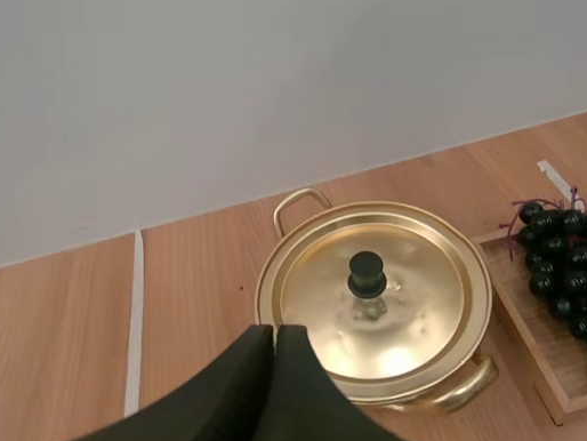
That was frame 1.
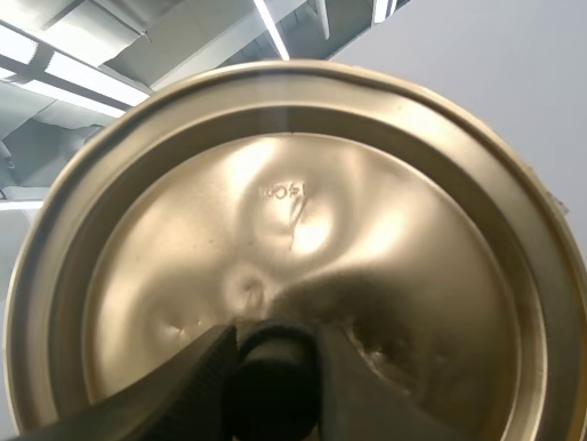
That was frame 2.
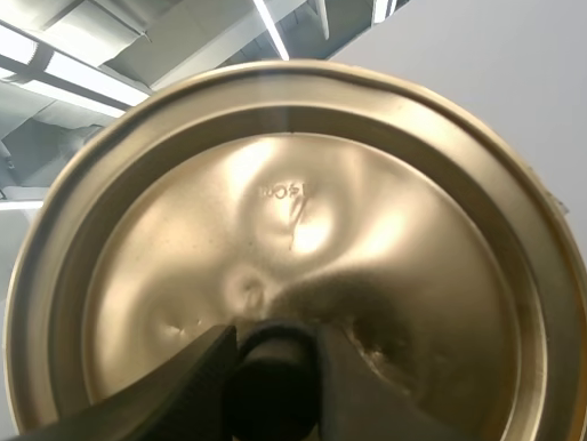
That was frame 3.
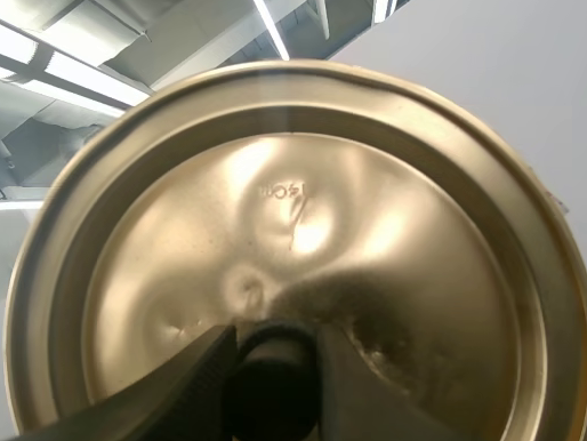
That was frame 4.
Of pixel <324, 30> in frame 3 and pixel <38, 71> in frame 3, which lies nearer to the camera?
Pixel <38, 71> in frame 3.

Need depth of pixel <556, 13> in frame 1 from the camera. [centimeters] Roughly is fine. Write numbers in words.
Forty-one centimetres.

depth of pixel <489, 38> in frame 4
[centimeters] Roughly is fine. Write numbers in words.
Fifty-one centimetres.

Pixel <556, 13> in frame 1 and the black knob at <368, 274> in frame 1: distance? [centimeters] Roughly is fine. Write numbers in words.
Thirty-three centimetres.

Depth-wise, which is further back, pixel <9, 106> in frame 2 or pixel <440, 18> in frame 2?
Pixel <9, 106> in frame 2.

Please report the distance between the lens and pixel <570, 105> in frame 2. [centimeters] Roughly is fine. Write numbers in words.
Forty-six centimetres.

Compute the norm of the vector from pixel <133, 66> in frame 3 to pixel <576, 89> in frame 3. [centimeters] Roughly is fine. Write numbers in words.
Three hundred eight centimetres.

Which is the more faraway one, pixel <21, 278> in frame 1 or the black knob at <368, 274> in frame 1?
Pixel <21, 278> in frame 1.

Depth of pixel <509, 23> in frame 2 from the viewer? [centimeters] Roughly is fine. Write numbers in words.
Fifty centimetres.

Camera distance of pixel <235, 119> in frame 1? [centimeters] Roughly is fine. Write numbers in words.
Forty-four centimetres.

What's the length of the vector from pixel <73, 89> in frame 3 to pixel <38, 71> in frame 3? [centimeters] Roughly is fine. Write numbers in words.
Eighteen centimetres.

